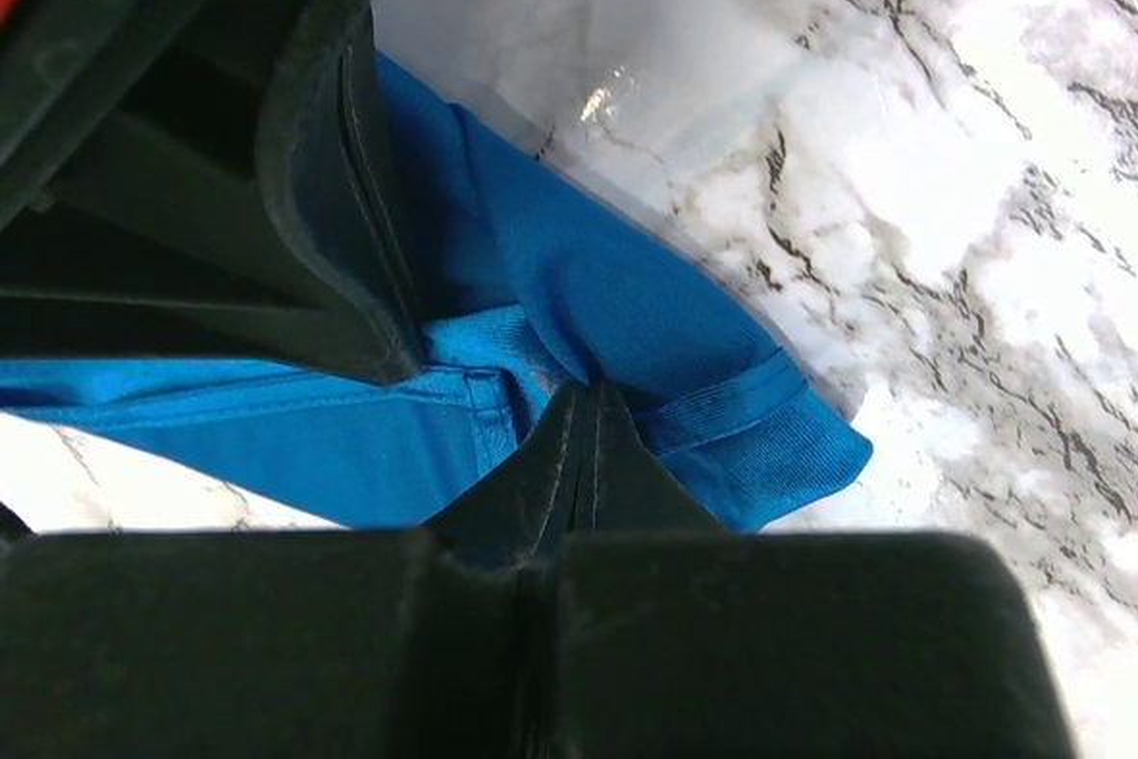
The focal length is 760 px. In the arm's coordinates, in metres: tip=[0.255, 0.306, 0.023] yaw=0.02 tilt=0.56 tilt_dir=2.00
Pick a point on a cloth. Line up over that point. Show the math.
Cloth: at (545, 295)
Spot straight below the gripper: (602, 380)
Gap right in the picture ~ -0.008 m
Gap up in the picture ~ 0.022 m
Picture right, in the arm's axes = (cos(yaw), sin(yaw)) = (cos(0.02), sin(0.02)) = (1.000, 0.020)
Picture up, in the arm's axes = (-sin(yaw), cos(yaw)) = (-0.020, 1.000)
Move = gap right * picture right + gap up * picture up = -0.008 * (1.000, 0.020) + 0.022 * (-0.020, 1.000) = (-0.008, 0.022) m
Target = tip + move = (0.255, 0.306) + (-0.008, 0.022) = (0.247, 0.328) m
Distance to move = sqrt((-0.008)**2 + 0.022**2) = 0.023 m
Lined up before the move (within 0.02 m)? 0.023 >= 0.02, so no
